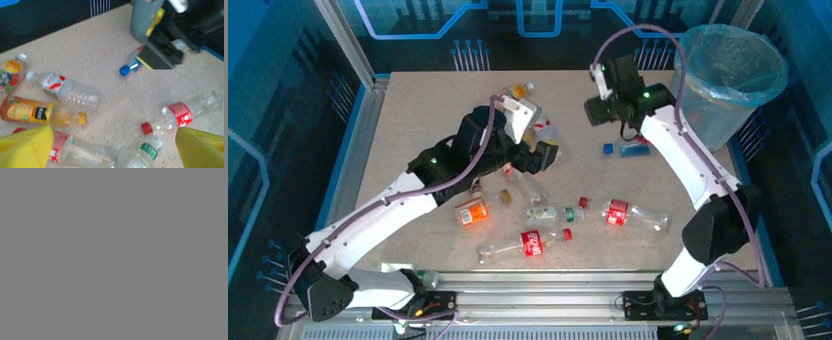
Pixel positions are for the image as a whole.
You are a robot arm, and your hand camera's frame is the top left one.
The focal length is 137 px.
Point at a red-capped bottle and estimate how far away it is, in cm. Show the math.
Position in the image: (182, 113)
Opposite edges: (177, 101), (186, 124)
Size in the image = sqrt((186 - 177)^2 + (124 - 101)^2) = 25 px
True size: about 6.2 cm
Distance = focal length * true size / size in the image = 137 * 6.2 / 25 = 34.0 cm
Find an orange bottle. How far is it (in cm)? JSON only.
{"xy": [38, 113], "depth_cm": 32.0}
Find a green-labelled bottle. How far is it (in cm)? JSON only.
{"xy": [147, 152], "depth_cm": 29.9}
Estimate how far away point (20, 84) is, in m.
0.424
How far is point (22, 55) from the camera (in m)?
0.424
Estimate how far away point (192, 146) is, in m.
0.074
